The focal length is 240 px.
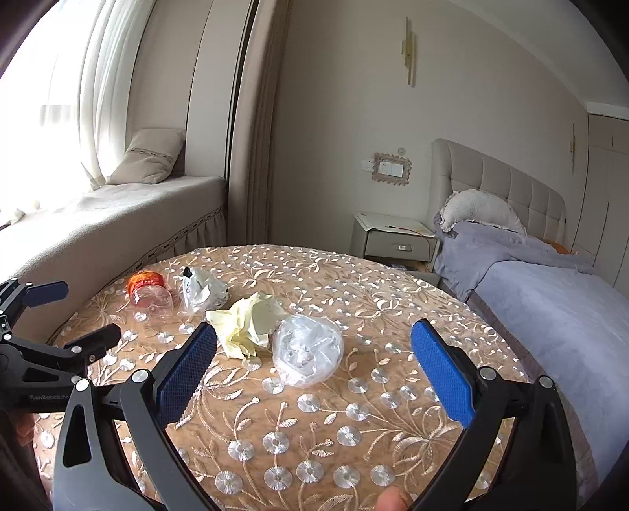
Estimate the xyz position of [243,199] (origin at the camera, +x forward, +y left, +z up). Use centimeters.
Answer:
(105.7, 32.8, 26.7)

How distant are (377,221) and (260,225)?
69.9 centimetres

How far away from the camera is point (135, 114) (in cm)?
94.0

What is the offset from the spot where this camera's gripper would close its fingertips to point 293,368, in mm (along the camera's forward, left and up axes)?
(110, 24, -82)

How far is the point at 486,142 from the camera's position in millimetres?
1374

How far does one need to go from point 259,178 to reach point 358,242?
2.306ft

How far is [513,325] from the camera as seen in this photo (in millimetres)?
683

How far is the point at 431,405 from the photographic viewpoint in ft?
0.736

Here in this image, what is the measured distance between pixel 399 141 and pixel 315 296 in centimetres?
141.9

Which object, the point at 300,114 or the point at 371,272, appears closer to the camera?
the point at 371,272

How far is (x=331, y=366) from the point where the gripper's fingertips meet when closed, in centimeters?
12.9

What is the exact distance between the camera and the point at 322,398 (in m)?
0.236

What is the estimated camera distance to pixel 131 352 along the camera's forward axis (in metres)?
0.234

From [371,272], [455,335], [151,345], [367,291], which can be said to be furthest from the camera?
[371,272]

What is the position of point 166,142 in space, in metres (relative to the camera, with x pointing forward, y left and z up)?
(0.963, 0.757, 0.589)

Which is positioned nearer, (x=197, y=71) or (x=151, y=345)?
(x=151, y=345)

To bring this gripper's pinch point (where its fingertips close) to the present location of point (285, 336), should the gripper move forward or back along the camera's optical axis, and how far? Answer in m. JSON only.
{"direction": "forward", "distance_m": 0.137}

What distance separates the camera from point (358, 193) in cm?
156.2

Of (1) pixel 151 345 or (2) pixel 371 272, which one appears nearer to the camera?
(1) pixel 151 345

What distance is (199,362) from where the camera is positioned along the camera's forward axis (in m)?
0.091

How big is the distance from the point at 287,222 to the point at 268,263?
111.6 cm

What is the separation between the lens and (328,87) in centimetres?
127.3

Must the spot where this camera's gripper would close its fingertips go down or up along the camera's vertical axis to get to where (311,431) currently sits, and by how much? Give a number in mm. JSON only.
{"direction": "down", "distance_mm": 136}

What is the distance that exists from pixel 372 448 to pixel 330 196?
4.952 feet

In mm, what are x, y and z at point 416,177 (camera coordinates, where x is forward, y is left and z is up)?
(1513, -711, 555)

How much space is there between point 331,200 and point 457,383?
61.77 inches

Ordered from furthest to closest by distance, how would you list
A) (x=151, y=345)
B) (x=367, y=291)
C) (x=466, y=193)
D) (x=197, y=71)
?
1. (x=466, y=193)
2. (x=197, y=71)
3. (x=367, y=291)
4. (x=151, y=345)
